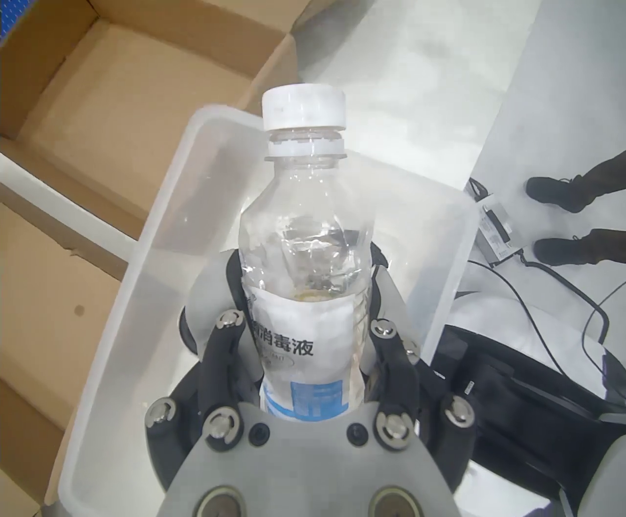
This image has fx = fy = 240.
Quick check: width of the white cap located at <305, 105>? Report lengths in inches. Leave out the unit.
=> 0.6
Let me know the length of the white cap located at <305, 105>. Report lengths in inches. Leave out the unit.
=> 1.3
